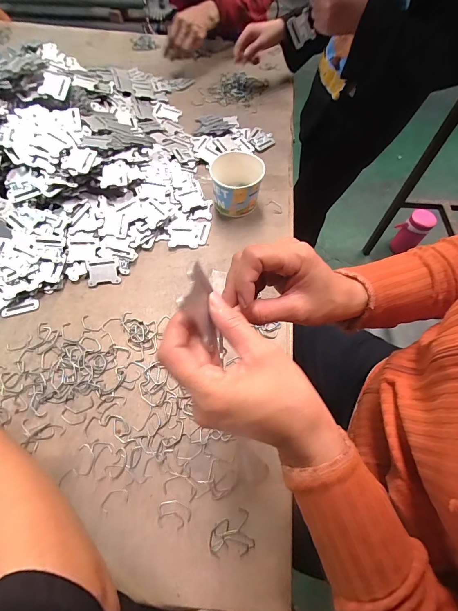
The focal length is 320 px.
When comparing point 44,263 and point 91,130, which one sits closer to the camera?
point 44,263

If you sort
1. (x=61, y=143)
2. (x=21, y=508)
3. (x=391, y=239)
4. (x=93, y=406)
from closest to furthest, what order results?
(x=21, y=508), (x=93, y=406), (x=61, y=143), (x=391, y=239)

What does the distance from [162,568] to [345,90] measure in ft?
2.91

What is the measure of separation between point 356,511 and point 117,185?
53.8cm

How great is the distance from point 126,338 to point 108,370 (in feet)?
0.17

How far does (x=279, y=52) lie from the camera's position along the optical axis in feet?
2.90

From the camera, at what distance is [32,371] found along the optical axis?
1.416 ft

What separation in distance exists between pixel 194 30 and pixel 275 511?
974 millimetres

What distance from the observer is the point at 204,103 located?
76.1cm

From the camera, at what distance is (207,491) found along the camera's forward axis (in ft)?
1.22

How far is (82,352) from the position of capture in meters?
0.45

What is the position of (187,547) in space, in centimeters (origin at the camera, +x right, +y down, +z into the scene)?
(-4.5, 26.3, 34.5)

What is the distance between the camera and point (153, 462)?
0.38 metres

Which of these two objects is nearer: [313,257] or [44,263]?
[313,257]

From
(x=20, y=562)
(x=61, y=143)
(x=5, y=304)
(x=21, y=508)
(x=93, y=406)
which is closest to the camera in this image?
(x=20, y=562)

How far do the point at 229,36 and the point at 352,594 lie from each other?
47.48 inches

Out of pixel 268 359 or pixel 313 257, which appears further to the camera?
pixel 313 257

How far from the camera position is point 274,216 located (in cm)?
59.0

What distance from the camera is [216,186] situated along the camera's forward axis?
53.7 cm

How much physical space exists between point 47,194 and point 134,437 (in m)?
0.39

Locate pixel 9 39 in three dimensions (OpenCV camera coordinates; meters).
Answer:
(-0.587, -0.710, 0.850)

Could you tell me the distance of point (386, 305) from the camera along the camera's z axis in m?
0.29

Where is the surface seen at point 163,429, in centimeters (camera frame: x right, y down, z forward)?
(-8.3, 15.6, 40.2)
